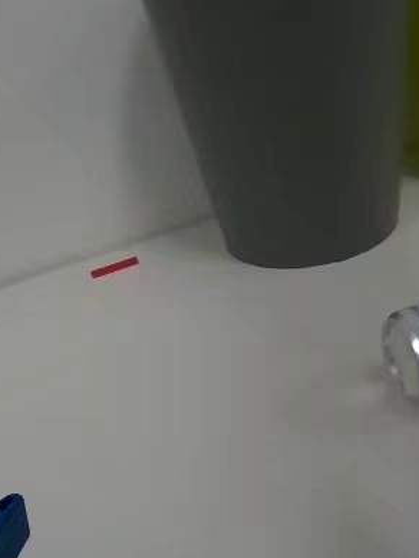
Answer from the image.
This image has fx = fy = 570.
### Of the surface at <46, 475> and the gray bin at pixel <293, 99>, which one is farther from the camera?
the gray bin at pixel <293, 99>

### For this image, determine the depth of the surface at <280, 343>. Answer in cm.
37.3 cm

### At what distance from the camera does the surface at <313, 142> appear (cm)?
40.7 cm

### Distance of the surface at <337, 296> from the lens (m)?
0.409 m

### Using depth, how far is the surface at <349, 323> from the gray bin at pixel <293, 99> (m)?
0.155 m

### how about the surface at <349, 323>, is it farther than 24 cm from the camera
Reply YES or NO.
YES

